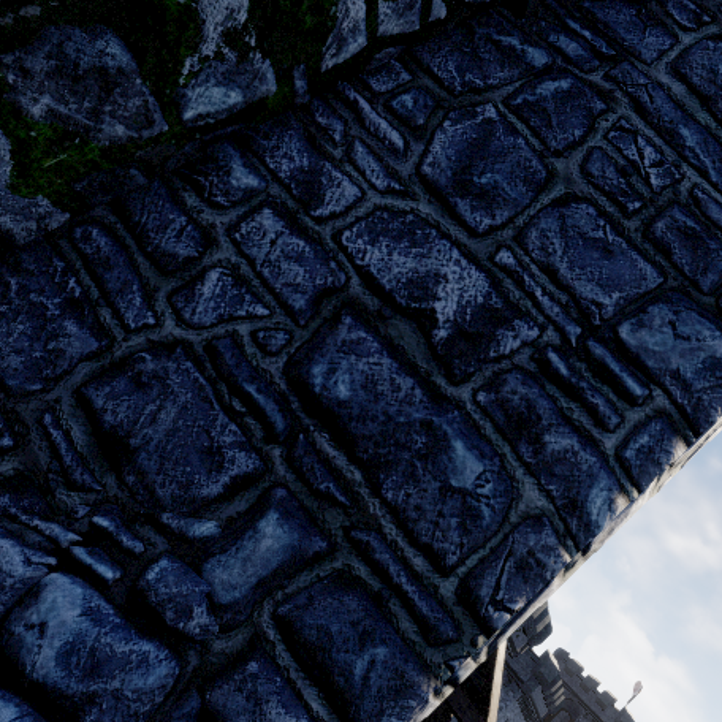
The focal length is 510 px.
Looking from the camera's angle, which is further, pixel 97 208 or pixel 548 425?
pixel 97 208

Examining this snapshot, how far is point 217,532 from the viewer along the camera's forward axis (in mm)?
2203

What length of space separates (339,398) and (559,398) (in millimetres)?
1075

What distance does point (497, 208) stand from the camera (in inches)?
112

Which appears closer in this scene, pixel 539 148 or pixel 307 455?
pixel 307 455

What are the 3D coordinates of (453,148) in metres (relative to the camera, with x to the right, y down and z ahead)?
(0.56, -1.25, 3.02)

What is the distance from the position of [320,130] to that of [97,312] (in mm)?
1587

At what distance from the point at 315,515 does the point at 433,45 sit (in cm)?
301

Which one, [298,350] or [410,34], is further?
[410,34]

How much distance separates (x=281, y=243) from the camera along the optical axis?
278 cm

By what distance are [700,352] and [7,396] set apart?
3362 mm

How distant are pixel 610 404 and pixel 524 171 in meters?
1.46

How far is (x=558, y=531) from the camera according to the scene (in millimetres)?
2205

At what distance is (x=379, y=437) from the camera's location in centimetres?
235

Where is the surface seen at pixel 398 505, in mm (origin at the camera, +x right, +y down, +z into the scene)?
(173, 650, 2222)

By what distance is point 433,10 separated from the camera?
3.20m

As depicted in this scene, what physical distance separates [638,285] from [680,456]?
3.06ft

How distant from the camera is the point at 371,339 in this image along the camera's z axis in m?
2.55

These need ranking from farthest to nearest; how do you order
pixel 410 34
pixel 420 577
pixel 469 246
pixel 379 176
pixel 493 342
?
pixel 410 34 → pixel 379 176 → pixel 469 246 → pixel 493 342 → pixel 420 577

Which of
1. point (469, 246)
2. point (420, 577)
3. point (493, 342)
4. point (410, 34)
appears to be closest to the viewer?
point (420, 577)

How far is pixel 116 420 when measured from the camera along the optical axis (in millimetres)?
2420

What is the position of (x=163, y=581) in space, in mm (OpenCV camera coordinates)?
(-776, 888, 2079)

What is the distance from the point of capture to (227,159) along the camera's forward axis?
9.85 ft
